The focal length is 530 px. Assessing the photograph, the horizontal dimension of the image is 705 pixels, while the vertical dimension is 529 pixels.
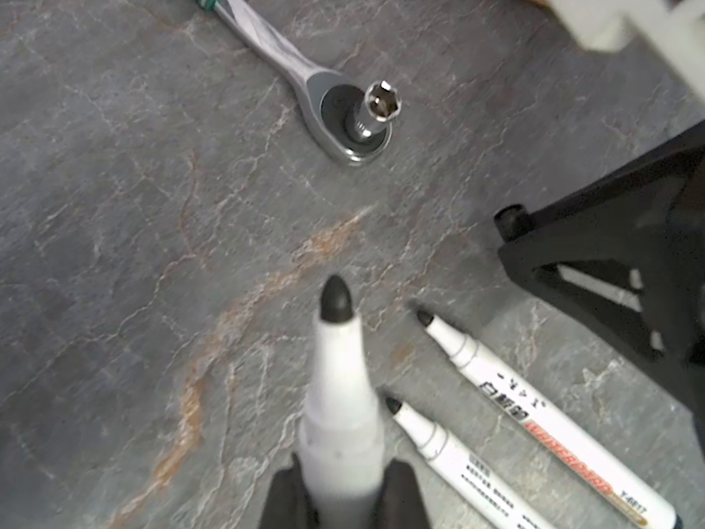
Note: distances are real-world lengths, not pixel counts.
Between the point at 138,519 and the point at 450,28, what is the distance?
0.225 metres

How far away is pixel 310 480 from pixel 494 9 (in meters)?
0.236

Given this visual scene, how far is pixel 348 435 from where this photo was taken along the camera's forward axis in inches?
3.15

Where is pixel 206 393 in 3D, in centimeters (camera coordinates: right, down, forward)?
(-5.2, 4.2, 19.6)

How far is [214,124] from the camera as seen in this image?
209mm

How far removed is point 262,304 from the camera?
0.205 m

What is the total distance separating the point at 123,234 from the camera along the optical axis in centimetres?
19.5

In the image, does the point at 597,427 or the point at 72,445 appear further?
the point at 597,427

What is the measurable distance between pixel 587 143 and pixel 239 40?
166 millimetres

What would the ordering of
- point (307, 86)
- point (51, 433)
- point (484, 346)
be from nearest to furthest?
point (51, 433), point (307, 86), point (484, 346)

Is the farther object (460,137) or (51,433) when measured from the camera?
(460,137)

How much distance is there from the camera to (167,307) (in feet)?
0.642

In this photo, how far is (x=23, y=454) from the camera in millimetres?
179

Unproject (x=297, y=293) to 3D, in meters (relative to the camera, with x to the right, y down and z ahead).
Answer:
(-0.021, 0.009, 0.209)

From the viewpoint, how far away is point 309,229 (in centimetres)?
21.3

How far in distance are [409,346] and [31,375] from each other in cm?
13.6

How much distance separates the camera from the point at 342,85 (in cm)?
20.5

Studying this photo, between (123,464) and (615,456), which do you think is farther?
(615,456)

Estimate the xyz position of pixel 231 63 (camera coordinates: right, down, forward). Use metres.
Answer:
(-0.050, -0.079, 0.214)

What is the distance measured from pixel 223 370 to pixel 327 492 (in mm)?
126

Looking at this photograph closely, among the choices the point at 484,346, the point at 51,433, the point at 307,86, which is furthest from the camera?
the point at 484,346

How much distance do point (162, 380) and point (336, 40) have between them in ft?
0.486

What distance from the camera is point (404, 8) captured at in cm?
23.9
